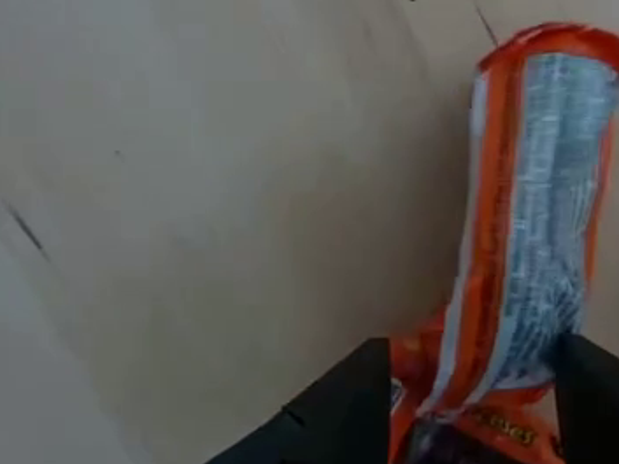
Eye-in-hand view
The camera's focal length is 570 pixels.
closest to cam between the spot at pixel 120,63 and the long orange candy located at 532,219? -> long orange candy located at 532,219
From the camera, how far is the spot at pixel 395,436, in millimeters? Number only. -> 105
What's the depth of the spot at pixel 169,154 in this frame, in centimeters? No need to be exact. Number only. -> 12
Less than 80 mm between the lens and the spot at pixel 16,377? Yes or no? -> No
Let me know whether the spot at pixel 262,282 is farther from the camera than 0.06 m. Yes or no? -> Yes
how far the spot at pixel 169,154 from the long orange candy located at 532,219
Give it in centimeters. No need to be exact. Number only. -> 7
